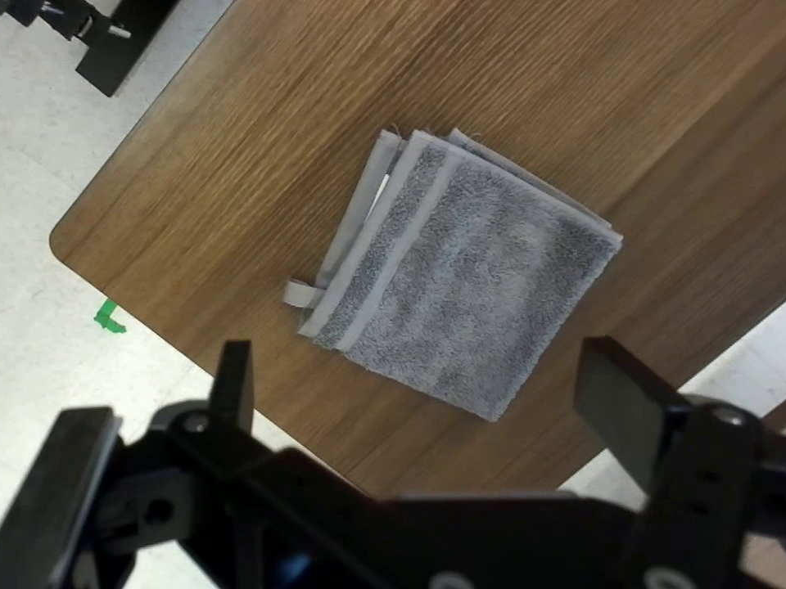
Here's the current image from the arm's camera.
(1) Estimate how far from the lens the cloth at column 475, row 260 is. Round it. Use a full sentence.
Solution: The cloth at column 475, row 260 is at a depth of 44 centimeters.
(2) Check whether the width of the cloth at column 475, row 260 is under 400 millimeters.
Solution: yep
